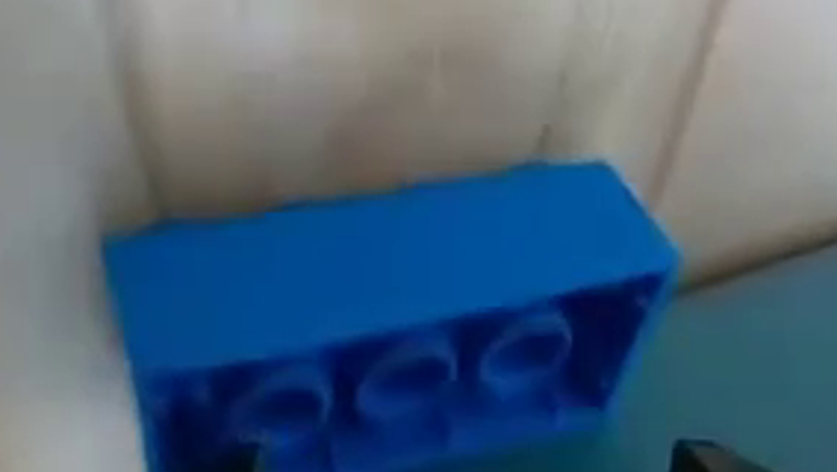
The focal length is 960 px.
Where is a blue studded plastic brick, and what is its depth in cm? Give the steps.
Position in the image: (396, 331)
Edge pixels: (133, 377), (671, 291)
Apparent size = √((671 − 133)² + (377 − 291)²) = 545 px
True size ≈ 6.3 cm
Depth = focal length × true size / apparent size = 960 × 6.3 / 545 = 11.1 cm
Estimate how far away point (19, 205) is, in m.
0.102
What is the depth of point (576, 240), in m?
0.114
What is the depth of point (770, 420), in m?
0.133
